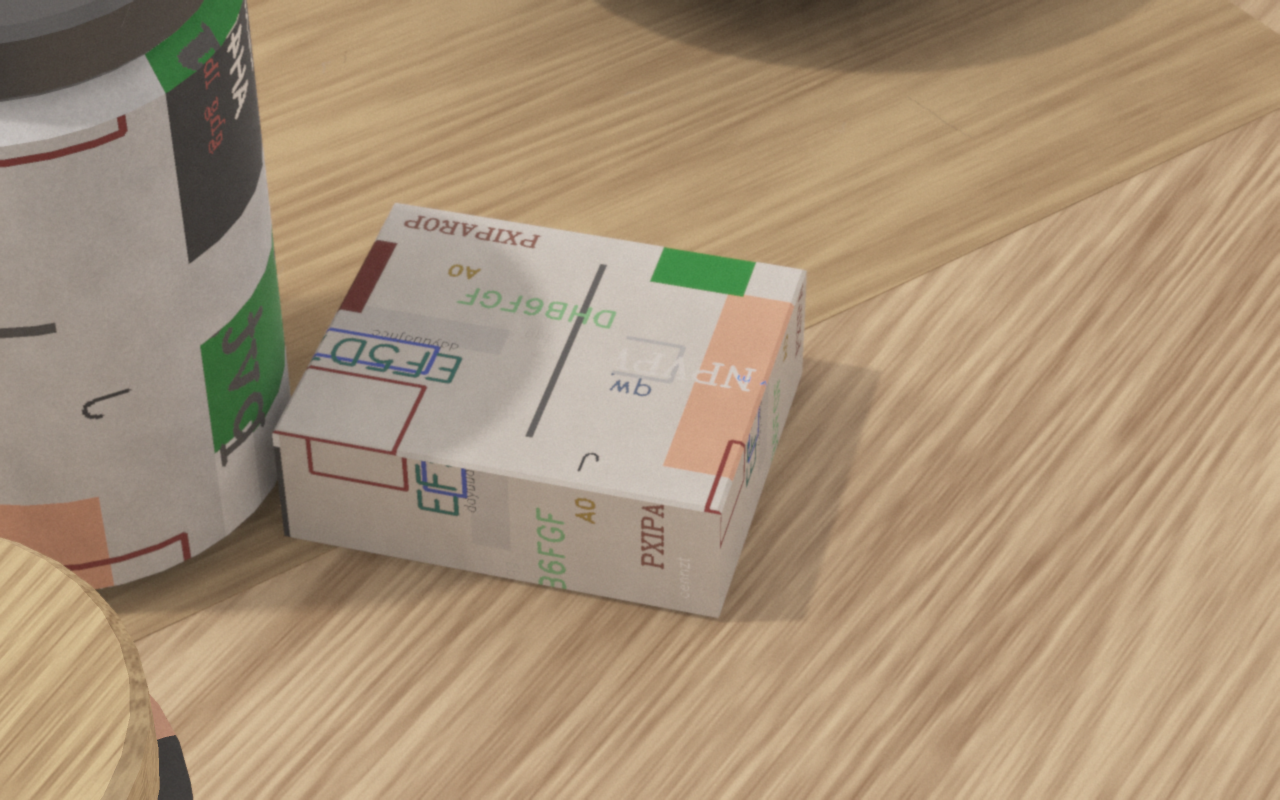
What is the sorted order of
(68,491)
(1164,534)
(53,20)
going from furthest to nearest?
(1164,534) > (68,491) > (53,20)

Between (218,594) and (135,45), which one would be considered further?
(218,594)

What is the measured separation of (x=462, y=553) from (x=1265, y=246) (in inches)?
7.92

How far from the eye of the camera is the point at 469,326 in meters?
0.584

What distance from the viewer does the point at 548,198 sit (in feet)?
2.171

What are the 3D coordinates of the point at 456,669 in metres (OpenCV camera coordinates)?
(-0.035, 0.051, 0.554)

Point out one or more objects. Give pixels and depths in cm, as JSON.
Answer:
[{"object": "box", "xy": [545, 408], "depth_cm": 56.5}]

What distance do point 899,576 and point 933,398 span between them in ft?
0.175

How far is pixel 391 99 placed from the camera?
69.0cm

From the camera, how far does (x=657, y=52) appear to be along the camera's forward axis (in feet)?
2.311

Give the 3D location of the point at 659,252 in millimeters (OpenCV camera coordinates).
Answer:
(4, -30, 601)

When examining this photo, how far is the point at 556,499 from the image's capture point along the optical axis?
0.553 meters

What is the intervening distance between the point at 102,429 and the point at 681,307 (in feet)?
0.397

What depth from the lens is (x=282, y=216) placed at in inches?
25.88

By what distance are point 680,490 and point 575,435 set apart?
2.5 cm

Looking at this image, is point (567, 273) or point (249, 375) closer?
point (249, 375)

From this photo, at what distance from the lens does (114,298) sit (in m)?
0.519

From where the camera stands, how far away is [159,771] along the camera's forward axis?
0.358 m
